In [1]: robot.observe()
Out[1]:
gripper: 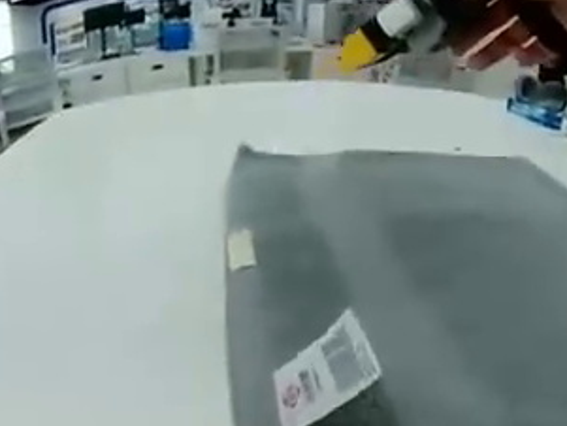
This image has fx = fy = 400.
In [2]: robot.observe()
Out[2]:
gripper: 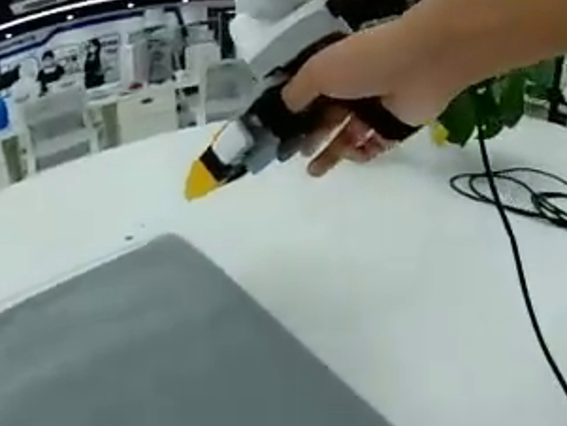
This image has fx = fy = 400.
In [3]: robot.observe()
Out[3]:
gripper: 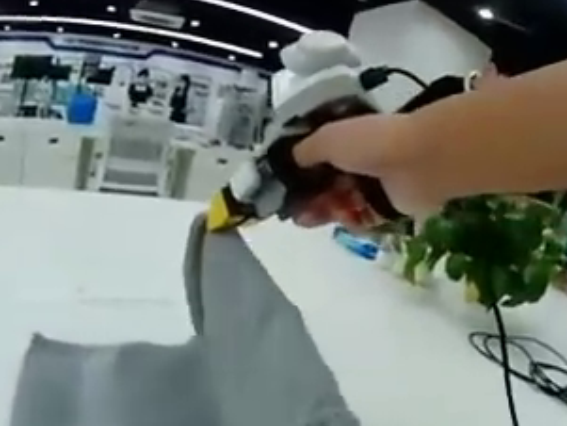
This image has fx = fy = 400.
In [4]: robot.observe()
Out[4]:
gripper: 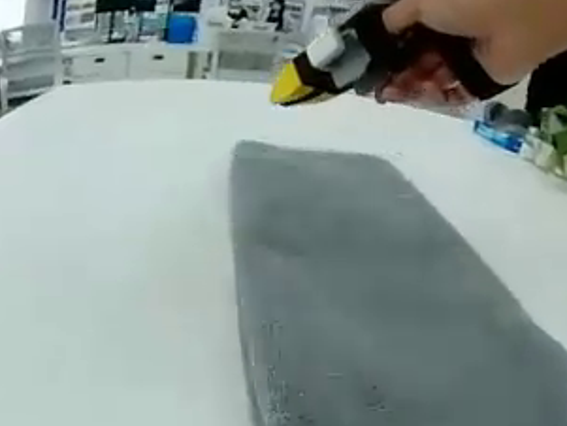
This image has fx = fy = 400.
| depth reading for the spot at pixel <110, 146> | 46.3 centimetres |
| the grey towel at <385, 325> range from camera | 18.5 centimetres |
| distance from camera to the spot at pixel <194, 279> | 23.8 centimetres |
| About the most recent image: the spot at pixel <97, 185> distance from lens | 35.0 centimetres |
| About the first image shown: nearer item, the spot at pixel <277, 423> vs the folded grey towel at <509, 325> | the spot at pixel <277, 423> |
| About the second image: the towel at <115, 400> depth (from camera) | 24.2 centimetres |
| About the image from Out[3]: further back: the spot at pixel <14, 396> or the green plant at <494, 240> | the green plant at <494, 240> |
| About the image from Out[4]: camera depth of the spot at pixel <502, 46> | 20.8 centimetres |
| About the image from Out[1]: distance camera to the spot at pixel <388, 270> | 23.6 centimetres |
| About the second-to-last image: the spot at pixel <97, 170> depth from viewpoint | 251.5 centimetres |
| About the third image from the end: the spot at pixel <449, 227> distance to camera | 46.0 centimetres |
